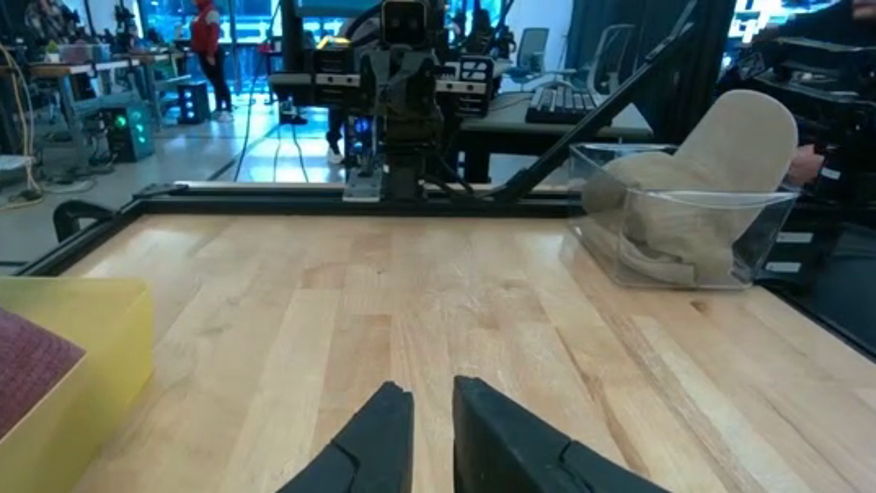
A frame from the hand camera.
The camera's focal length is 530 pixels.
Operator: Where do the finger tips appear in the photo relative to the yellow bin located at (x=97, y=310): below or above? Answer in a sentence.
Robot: The finger tips appear below the yellow bin located at (x=97, y=310) in the photo.
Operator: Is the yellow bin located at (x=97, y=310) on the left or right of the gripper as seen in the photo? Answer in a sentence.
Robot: With respect to the fingers, the yellow bin located at (x=97, y=310) is located on the left.
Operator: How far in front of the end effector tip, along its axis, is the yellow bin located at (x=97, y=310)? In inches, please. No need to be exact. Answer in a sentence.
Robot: The forward offset of the yellow bin located at (x=97, y=310) from the gripper's fingertips along the gripper's pointing direction is 10 in.
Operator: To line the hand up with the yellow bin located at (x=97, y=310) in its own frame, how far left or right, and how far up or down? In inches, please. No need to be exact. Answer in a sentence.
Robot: In the gripper frame, pointing the fingers straight at the yellow bin located at (x=97, y=310) calls for a shift of 8 in left and 3 in down.
